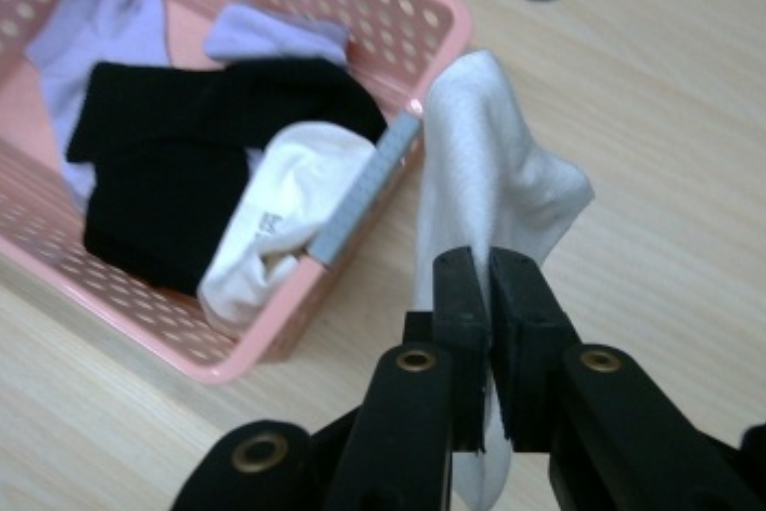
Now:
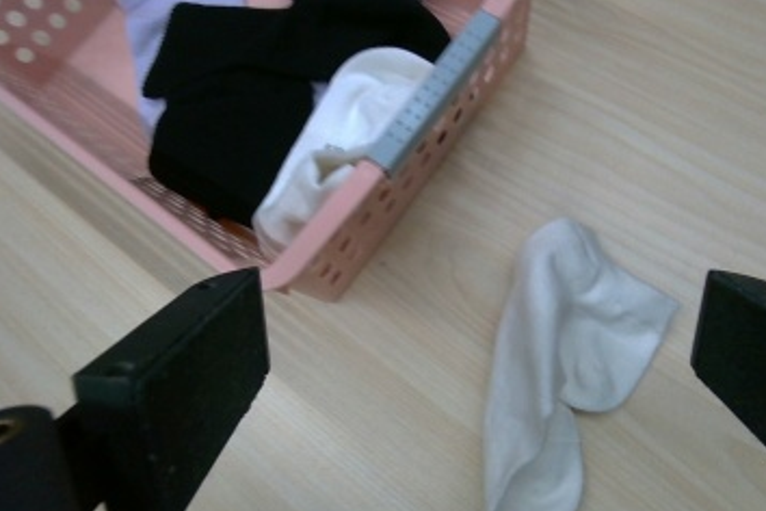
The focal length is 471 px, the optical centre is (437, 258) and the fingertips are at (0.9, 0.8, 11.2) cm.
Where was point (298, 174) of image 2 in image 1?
[243, 265]
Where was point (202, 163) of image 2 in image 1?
[140, 238]
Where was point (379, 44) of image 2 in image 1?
[311, 117]
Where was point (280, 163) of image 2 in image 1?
[220, 234]
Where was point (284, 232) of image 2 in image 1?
[233, 312]
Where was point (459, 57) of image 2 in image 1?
[393, 146]
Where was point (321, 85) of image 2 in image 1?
[255, 152]
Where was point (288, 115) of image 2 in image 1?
[225, 184]
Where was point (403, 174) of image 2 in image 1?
[341, 256]
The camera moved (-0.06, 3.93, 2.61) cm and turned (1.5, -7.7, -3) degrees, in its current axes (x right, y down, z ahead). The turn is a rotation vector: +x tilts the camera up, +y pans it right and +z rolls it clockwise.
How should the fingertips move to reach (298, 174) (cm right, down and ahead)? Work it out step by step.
In image 1: (243, 265)
Lens distortion: small
Without the rotation = (243, 265) rotated by (-1.5, 7.7, 3) degrees = (313, 269)
Disparity in y = 269 − 174 = 95 px
Pixels from centre = 269 − 258 = 11 px
Depth = (focal length × move down − pixels from centre × move ahead) ÷ disparity = (471 × 3.93 − 11 × 2.61) ÷ 95 = (1851.03 − 28.71) ÷ 95 = 1822.32 ÷ 95 = 19.2 cm
Right of the camera = (x − centre x) × depth ÷ focal length = (298 − 437) × 19.2 ÷ 471 = -5.7 cm
Down from the camera = (y − centre y) × depth ÷ focal length = (174 − 258) × 19.2 ÷ 471 = -3.4 cm
From the fingertips = (right, down, depth) − fingertips = (-5.7, -3.4, 19.2) − (0.9, 0.8, 11.2) = (-6.6, -4.2, 8.0) cm
Between the fingers? no
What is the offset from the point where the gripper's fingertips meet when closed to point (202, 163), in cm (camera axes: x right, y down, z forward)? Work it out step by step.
In image 1: (140, 238)
Lens distortion: small
Without the rotation = (140, 238) rotated by (-1.5, 7.7, 3) degrees = (223, 238)
Disparity in y = 238 − 163 = 75 px
Pixels from centre = 238 − 258 = -20 px
Depth = (focal length × move down − pixels from centre × move ahead) ÷ disparity = (471 × 3.93 − (-20) × 2.61) ÷ 75 = (1851.03 − (-52.2)) ÷ 75 = 1903.23 ÷ 75 = 25.4 cm
Right of the camera = (x − centre x) × depth ÷ focal length = (202 − 437) × 25.4 ÷ 471 = -12.7 cm
Down from the camera = (y − centre y) × depth ÷ focal length = (163 − 258) × 25.4 ÷ 471 = -5.1 cm
From the fingertips = (right, down, depth) − fingertips = (-12.7, -5.1, 25.4) − (0.9, 0.8, 11.2) = (-13.6, -5.9, 14.2) cm
Between the fingers? no
